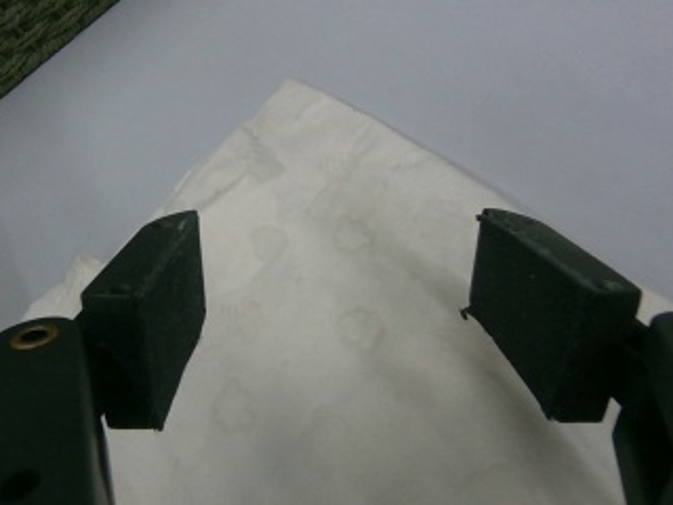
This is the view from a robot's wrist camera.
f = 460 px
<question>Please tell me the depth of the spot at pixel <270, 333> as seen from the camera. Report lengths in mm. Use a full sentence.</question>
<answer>Relative to the camera, the spot at pixel <270, 333> sits at a depth of 155 mm.</answer>
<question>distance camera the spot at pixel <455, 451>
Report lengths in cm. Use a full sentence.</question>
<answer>Relative to the camera, the spot at pixel <455, 451> sits at a depth of 12.4 cm.</answer>
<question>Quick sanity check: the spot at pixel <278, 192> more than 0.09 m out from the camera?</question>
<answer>yes</answer>
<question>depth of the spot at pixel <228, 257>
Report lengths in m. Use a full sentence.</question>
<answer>Relative to the camera, the spot at pixel <228, 257> sits at a depth of 0.177 m.</answer>
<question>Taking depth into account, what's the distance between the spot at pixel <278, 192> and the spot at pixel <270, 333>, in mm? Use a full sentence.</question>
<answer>Measured in 3D, the distance from the spot at pixel <278, 192> to the spot at pixel <270, 333> is 60 mm.</answer>
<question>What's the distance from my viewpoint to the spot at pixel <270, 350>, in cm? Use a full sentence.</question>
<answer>Along the camera's viewing axis, the spot at pixel <270, 350> is 15.1 cm out.</answer>
